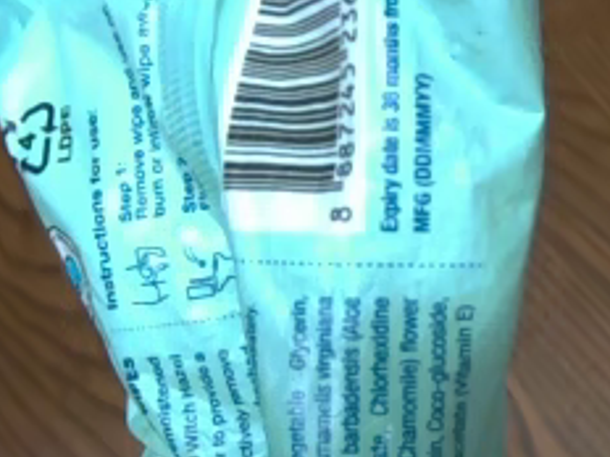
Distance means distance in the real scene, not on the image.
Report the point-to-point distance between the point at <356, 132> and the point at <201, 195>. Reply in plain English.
Around 23 mm.
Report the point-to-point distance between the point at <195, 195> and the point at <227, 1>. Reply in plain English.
Around 21 mm.
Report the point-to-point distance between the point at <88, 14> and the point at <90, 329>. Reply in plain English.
Around 353 mm.
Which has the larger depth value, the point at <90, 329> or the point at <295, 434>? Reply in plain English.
The farther one is the point at <90, 329>.
